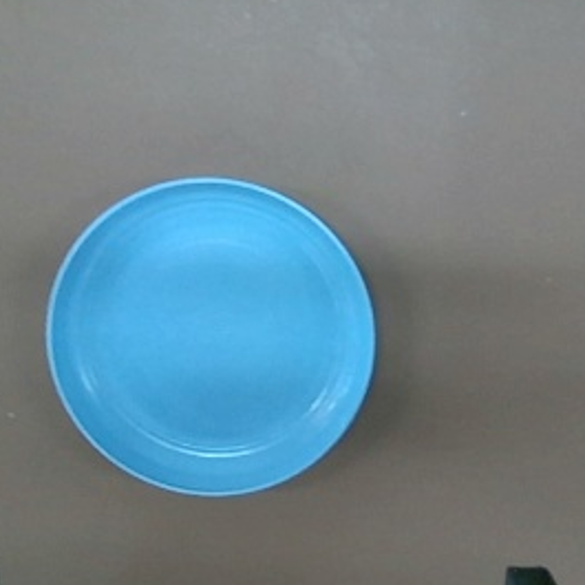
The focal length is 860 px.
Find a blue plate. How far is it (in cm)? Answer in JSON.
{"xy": [210, 325], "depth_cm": 53.4}
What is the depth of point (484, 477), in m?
0.552
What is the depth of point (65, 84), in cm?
51.6
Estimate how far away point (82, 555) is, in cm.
56.5
